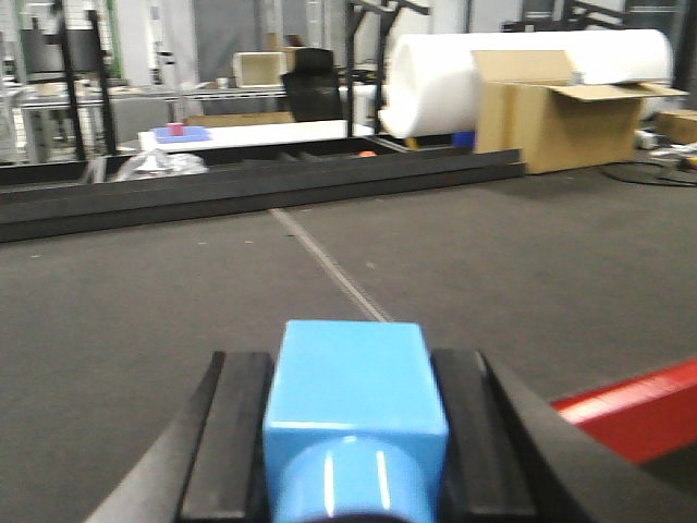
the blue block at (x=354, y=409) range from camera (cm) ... 8.9
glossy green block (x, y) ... not in the image
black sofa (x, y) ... not in the image
